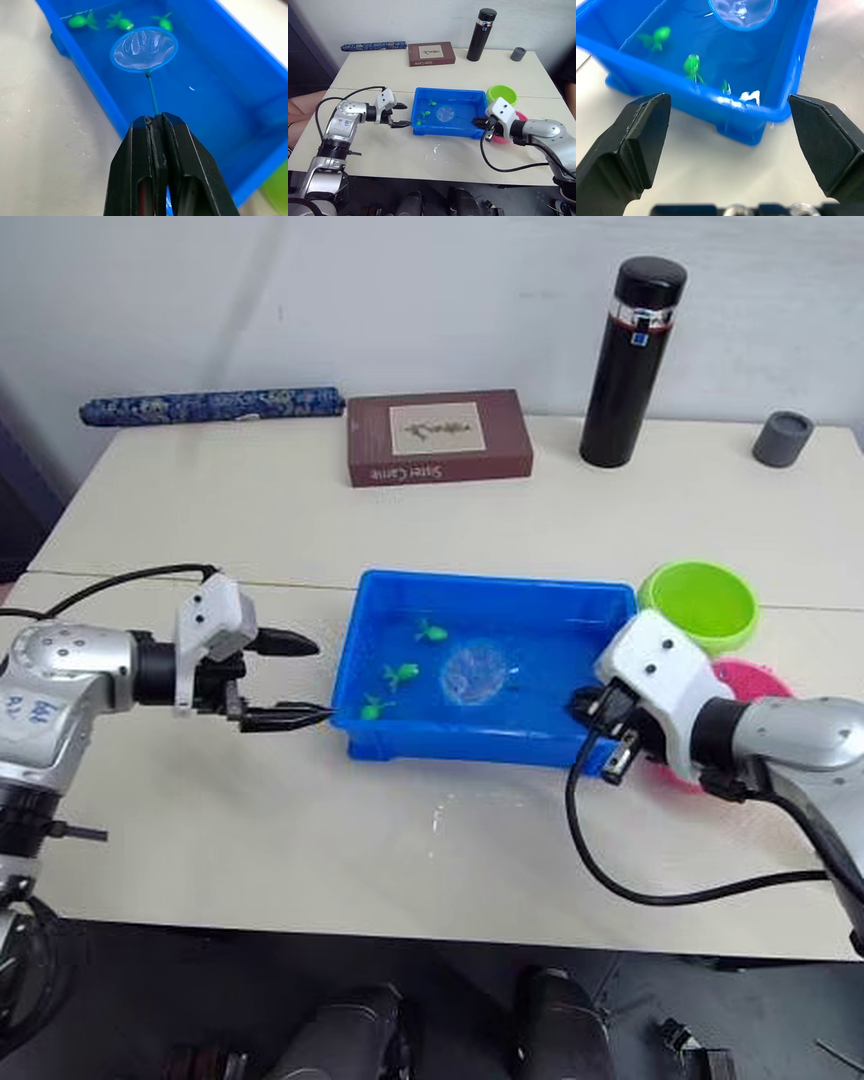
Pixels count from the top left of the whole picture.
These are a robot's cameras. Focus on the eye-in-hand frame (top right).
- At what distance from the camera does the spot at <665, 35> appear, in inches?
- About 8.7 in from the camera.
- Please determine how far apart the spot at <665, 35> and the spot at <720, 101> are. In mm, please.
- roughly 147 mm
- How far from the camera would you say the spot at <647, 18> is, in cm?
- 20.9 cm.
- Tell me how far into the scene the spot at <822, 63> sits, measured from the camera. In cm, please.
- 25.7 cm from the camera.
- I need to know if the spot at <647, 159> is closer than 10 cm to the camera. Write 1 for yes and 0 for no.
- 1
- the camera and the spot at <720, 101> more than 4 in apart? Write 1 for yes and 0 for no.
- 1
